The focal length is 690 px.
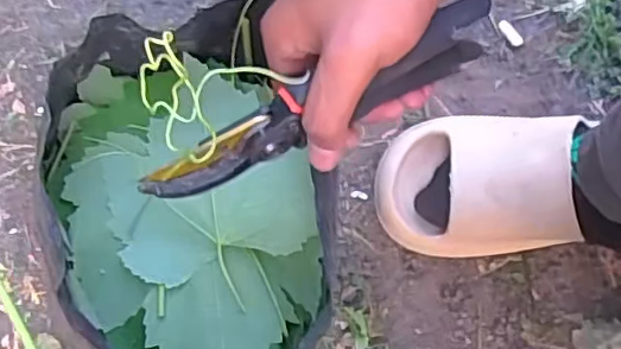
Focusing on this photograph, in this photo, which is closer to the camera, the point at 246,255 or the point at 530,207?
the point at 246,255

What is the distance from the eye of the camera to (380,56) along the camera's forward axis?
12.79 inches

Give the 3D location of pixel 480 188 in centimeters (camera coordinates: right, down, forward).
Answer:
(13.2, 1.0, 54.6)

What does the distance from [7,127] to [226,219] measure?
31.3 centimetres

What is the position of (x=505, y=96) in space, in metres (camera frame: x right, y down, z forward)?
(0.181, -0.073, 0.651)

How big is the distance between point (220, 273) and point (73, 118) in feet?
0.48

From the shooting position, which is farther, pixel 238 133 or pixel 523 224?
pixel 523 224

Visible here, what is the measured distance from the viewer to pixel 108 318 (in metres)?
0.45

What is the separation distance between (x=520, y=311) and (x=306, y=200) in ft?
0.86

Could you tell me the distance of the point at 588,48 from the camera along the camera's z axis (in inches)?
25.27

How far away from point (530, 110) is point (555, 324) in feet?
0.63

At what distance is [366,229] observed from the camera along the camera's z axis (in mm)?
610

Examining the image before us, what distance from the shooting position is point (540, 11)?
26.03 inches

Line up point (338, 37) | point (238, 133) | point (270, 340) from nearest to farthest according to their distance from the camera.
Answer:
point (338, 37) → point (238, 133) → point (270, 340)

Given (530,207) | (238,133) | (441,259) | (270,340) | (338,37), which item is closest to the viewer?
(338,37)

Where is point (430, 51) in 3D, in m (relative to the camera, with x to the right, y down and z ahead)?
(0.060, -0.062, 0.349)

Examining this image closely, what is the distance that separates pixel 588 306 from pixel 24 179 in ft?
1.67

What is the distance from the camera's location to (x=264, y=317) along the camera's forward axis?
434 mm

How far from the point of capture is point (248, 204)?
43.7 cm

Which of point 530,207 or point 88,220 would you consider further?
point 530,207

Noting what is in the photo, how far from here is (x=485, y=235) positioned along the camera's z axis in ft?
1.85

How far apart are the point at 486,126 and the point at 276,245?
9.65 inches

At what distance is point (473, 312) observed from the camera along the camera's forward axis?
1.954ft
